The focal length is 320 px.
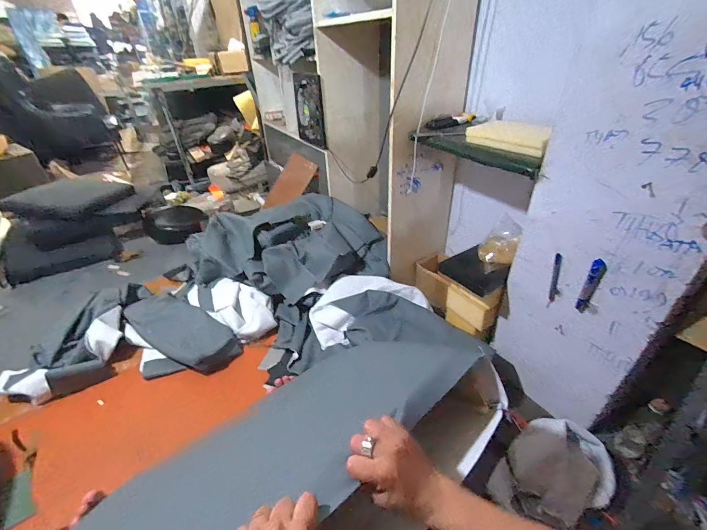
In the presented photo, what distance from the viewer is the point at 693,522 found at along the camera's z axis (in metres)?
0.645

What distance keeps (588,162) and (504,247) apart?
1.026 feet

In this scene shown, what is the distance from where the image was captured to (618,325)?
2.208 feet

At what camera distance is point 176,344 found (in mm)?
1080

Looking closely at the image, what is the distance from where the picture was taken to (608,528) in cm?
65.9

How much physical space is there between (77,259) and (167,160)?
2.808ft

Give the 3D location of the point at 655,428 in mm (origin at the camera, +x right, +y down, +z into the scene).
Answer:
(697, 376, 749)

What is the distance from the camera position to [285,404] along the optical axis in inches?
28.70

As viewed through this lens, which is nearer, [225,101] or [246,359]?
[246,359]

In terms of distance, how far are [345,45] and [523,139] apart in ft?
2.752

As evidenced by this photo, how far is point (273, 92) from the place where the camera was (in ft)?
5.998

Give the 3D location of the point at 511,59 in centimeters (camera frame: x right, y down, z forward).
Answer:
(41.3, -53.8, 84.8)

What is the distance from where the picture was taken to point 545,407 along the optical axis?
35.44 inches

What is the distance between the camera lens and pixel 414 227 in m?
1.179

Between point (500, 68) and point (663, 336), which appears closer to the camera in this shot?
point (663, 336)

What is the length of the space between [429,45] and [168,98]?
69.34 inches

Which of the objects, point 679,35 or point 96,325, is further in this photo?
point 96,325

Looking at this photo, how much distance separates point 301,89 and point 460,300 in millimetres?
1096

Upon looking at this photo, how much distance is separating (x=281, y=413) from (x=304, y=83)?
49.80 inches

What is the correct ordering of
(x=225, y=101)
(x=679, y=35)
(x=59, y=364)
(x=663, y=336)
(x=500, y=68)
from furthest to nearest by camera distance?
(x=225, y=101) → (x=59, y=364) → (x=500, y=68) → (x=663, y=336) → (x=679, y=35)

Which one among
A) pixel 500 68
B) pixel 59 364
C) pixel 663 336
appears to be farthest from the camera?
pixel 59 364

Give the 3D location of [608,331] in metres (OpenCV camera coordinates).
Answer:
(0.545, 0.142, 0.693)

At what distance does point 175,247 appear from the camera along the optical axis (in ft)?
5.708
